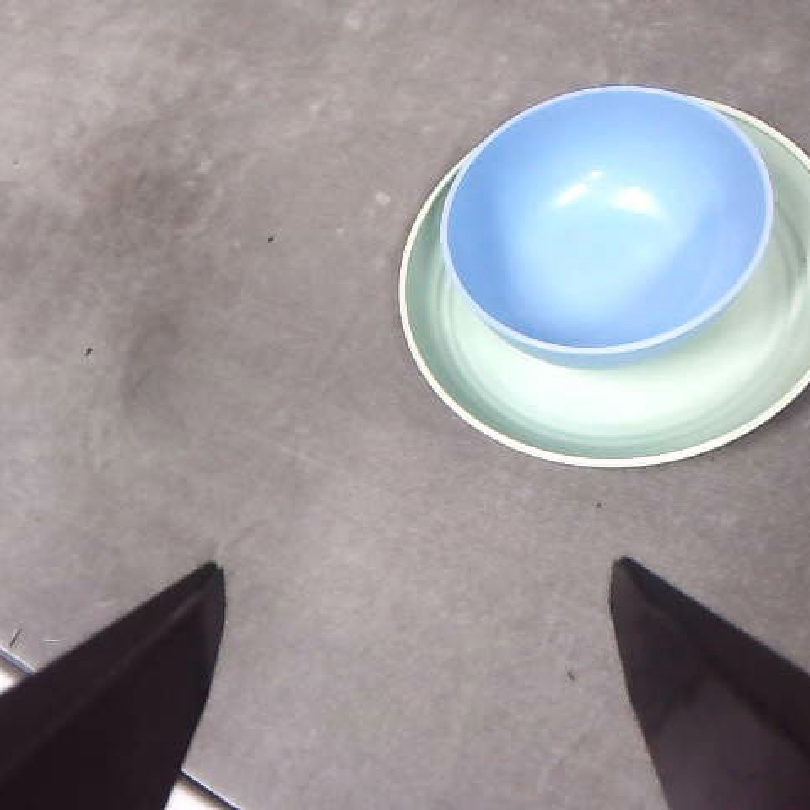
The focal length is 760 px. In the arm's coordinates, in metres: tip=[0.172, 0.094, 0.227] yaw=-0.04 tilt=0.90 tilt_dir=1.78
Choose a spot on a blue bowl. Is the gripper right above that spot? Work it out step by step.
Blue bowl: pixel (608, 220)
Spot straight below the gripper: (569, 719)
Offset right in the image ≈ 0.042 m
Offset up in the image ≈ 0.231 m
Image right, in the arm's axes = (cos(yaw), sin(yaw)) = (cos(-0.04), sin(-0.04)) = (0.999, -0.040)
Image up, in the arm's axes = (-sin(yaw), cos(yaw)) = (0.040, 0.999)
Move = offset right · image right + offset up · image up = 0.042 · (0.999, -0.040) + 0.231 · (0.040, 0.999) = (0.051, 0.229) m
New position = tip + move = (0.172, 0.094) + (0.051, 0.229) = (0.223, 0.323) m
Length of the move = √(0.051² + 0.229²) = 0.235 m
Lined up (within 0.02 m)? 0.235 ≥ 0.02, so no
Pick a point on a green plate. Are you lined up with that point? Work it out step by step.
Green plate: pixel (670, 405)
Spot straight below the gripper: (569, 719)
Offset right in the image ≈ 0.057 m
Offset up in the image ≈ 0.126 m
Image right, in the arm's axes = (cos(yaw), sin(yaw)) = (cos(-0.04), sin(-0.04)) = (0.999, -0.040)
Image up, in the arm's axes = (-sin(yaw), cos(yaw)) = (0.040, 0.999)
Move = offset right · image right + offset up · image up = 0.057 · (0.999, -0.040) + 0.126 · (0.040, 0.999) = (0.062, 0.124) m
New position = tip + move = (0.172, 0.094) + (0.062, 0.124) = (0.234, 0.218) m
Length of the move = √(0.062² + 0.124²) = 0.139 m
Lined up (within 0.02 m)? 0.139 ≥ 0.02, so no
